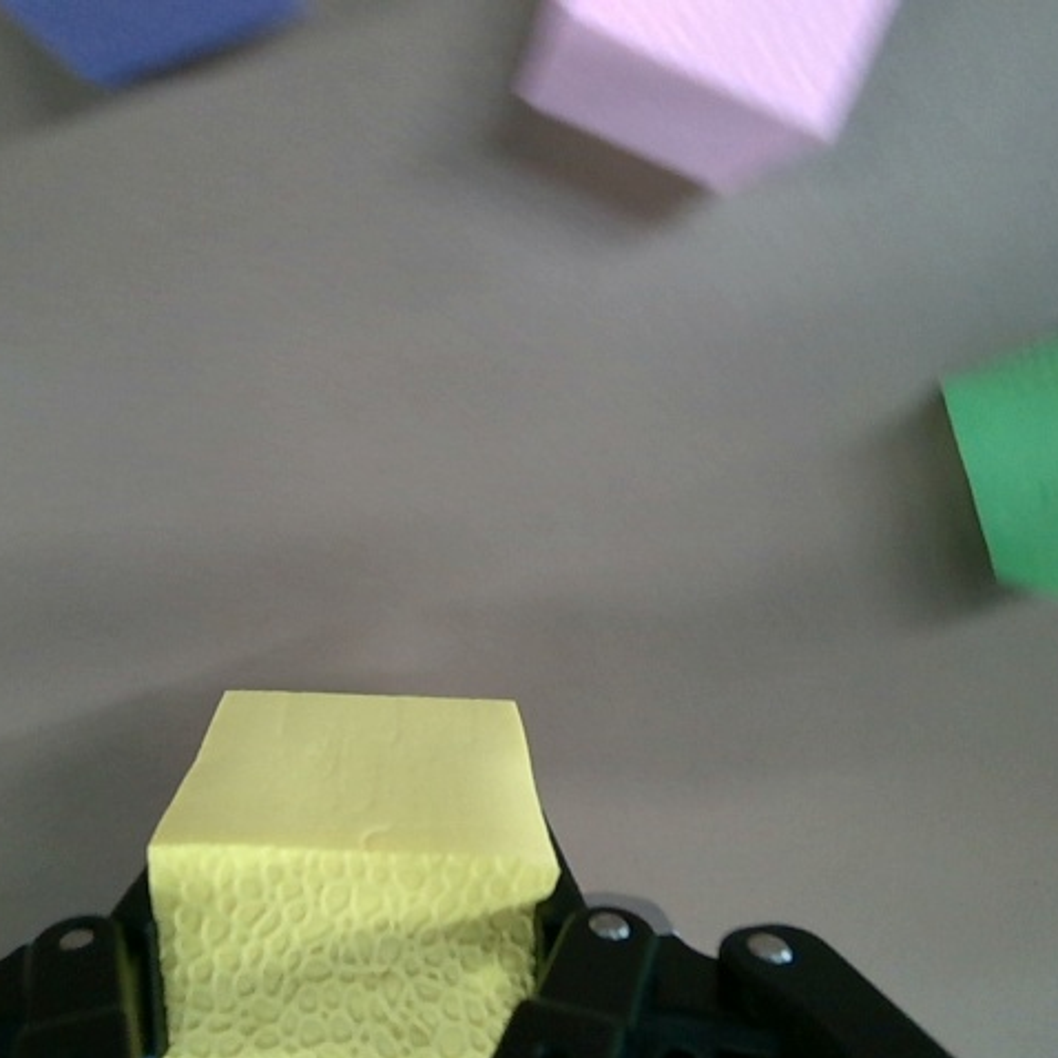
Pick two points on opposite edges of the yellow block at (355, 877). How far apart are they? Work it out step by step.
Physical size ≈ 5.8 cm
Edge pixels: (151, 877), (554, 877)
Apparent size = 554 − 151 = 403 px
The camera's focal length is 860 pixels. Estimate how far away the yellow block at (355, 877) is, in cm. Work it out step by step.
Depth = focal length × physical size ÷ apparent size = 860 × 5.8 ÷ 403 = 12.4 cm
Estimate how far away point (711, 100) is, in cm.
18.0
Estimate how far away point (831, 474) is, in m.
0.25
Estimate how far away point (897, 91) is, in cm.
22.8
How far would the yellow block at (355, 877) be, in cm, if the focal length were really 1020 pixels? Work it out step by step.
Depth = focal length × physical size ÷ apparent size = 1020 × 5.8 ÷ 403 = 14.7 cm
